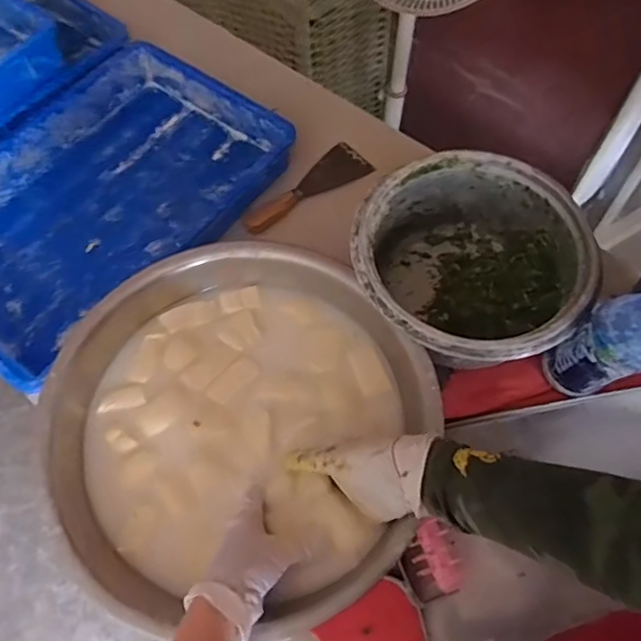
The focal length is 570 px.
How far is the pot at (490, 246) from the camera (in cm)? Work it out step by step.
Edges: (350, 259), (601, 260)
True span ≈ 29.1 cm
Span in the image = √((601 − 350)² + (260 − 259)²) = 251 px
Distance from the camera = focal length × true span ÷ span in the image = 570 × 29.1 ÷ 251 = 66.1 cm
